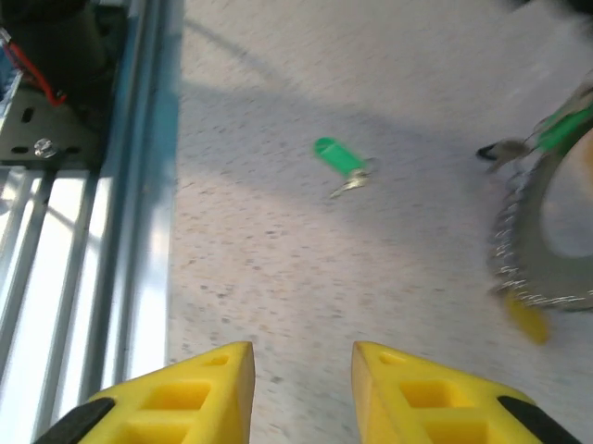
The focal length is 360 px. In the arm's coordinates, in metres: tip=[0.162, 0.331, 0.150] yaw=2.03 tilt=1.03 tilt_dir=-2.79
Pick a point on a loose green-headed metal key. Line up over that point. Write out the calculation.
Loose green-headed metal key: at (338, 159)
Spot straight below the gripper: (261, 410)
Offset right in the image: about 0.054 m
Offset up in the image: about 0.189 m
Image right, in the arm's axes = (cos(yaw), sin(yaw)) = (cos(2.03), sin(2.03)) = (-0.443, 0.896)
Image up, in the arm's axes = (-sin(yaw), cos(yaw)) = (-0.896, -0.443)
Move = offset right * image right + offset up * image up = 0.054 * (-0.443, 0.896) + 0.189 * (-0.896, -0.443) = (-0.193, -0.035) m
Target = tip + move = (0.162, 0.331) + (-0.193, -0.035) = (-0.031, 0.296) m
Distance to move = sqrt((-0.193)^2 + (-0.035)^2) = 0.196 m
Lined up before moving (within 0.02 m)? 0.196 >= 0.02, so no
